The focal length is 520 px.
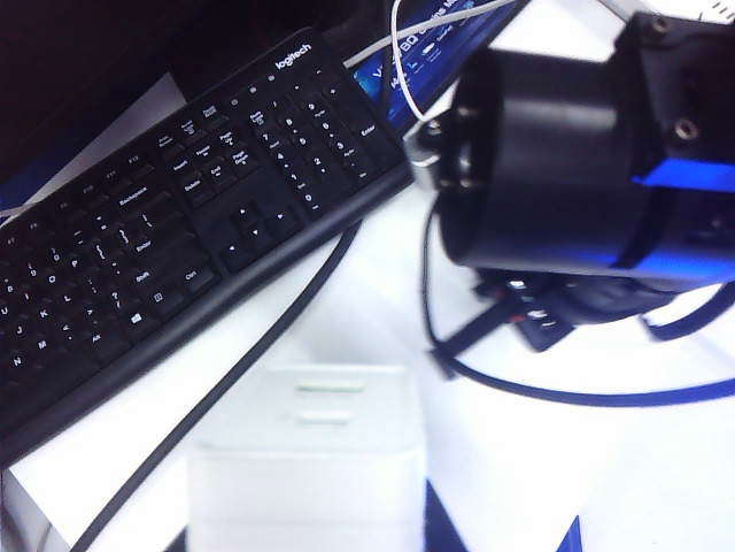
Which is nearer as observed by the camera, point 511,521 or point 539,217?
point 539,217

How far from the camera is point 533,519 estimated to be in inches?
12.11

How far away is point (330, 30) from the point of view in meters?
0.415

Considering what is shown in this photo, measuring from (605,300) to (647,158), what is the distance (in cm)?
10.5

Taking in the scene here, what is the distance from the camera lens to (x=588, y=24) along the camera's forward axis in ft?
1.354

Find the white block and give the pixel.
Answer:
(306, 460)

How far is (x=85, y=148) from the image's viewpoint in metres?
0.424

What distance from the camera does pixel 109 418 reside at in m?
0.351

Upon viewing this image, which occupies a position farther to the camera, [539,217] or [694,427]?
[694,427]

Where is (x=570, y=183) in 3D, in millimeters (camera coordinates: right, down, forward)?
(48, -23, 131)

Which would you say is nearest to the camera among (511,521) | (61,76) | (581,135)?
(581,135)

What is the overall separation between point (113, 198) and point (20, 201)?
0.108m

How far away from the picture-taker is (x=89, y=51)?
9.75 inches

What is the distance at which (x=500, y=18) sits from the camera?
41.3 centimetres

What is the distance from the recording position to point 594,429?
0.320 metres

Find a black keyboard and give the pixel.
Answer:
(172, 220)

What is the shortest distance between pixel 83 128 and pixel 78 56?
0.193 meters

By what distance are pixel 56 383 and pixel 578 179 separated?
1.111 ft

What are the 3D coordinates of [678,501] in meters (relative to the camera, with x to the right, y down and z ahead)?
(0.199, 0.148, 0.346)
